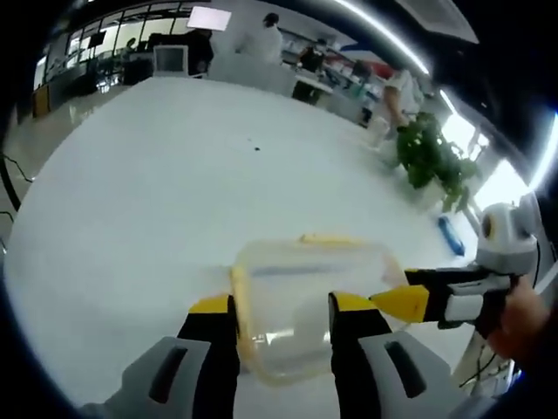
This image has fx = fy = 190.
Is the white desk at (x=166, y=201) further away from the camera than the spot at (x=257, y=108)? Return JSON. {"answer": false}
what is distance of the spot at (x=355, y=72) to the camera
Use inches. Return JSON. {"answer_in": 124.9}
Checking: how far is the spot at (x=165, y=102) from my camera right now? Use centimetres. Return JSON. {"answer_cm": 37.5}
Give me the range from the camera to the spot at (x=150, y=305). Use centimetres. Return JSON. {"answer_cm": 12.1}
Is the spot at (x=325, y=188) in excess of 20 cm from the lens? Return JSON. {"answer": true}
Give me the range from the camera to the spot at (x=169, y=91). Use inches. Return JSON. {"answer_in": 17.4}
